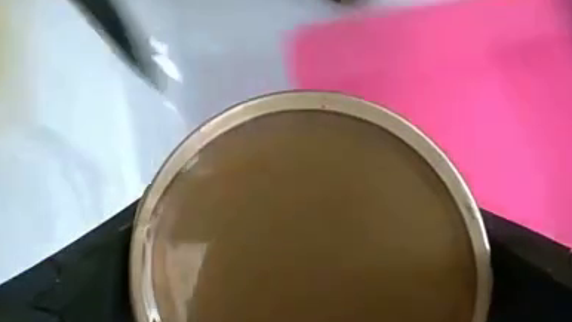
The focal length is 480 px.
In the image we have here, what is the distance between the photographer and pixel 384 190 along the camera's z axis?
81 mm

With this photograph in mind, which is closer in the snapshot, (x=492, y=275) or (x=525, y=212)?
(x=492, y=275)

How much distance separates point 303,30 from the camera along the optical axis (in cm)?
30.6

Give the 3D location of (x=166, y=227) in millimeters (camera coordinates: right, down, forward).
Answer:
(-20, 11, 80)

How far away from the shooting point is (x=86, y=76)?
14.39 inches

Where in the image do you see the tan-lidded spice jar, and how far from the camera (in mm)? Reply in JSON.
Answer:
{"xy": [311, 254], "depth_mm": 80}

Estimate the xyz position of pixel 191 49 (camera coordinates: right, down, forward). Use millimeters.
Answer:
(-75, -88, 375)

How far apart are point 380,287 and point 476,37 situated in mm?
343

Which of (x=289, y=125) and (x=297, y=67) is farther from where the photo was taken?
(x=297, y=67)

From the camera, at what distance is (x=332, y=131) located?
0.080 m

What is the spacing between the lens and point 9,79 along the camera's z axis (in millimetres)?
363

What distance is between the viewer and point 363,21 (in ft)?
1.040

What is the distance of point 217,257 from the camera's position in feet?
0.262

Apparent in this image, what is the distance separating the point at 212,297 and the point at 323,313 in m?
0.018

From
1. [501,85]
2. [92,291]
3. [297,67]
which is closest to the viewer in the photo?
[92,291]

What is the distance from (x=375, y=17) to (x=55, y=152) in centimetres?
24.9

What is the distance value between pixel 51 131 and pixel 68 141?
17 millimetres

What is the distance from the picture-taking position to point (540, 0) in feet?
1.147
